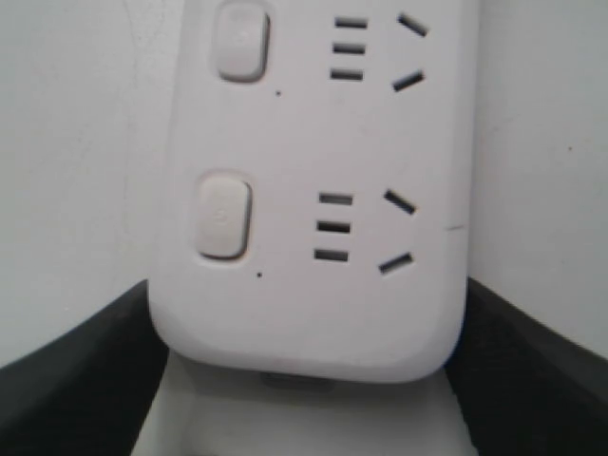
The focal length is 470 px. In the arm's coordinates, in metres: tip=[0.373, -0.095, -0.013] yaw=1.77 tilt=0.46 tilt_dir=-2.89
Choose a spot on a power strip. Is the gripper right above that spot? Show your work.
Power strip: pixel (313, 238)
Where the gripper would land: (308, 331)
Offset right in the picture ≈ 0.002 m
Offset up in the picture ≈ 0.023 m
Picture right, in the arm's axes = (cos(yaw), sin(yaw)) = (cos(1.77), sin(1.77)) = (-0.198, 0.980)
Picture up, in the arm's axes = (-sin(yaw), cos(yaw)) = (-0.980, -0.198)
Move = offset right · picture right + offset up · picture up = 0.002 · (-0.198, 0.980) + 0.023 · (-0.980, -0.198) = (-0.023, -0.003) m
Goal = tip + move = (0.373, -0.095) + (-0.023, -0.003) = (0.350, -0.098) m
Length of the move = √((-0.023)² + (-0.003)²) = 0.023 m
Lined up (within 0.02 m)? 0.023 ≥ 0.02, so no
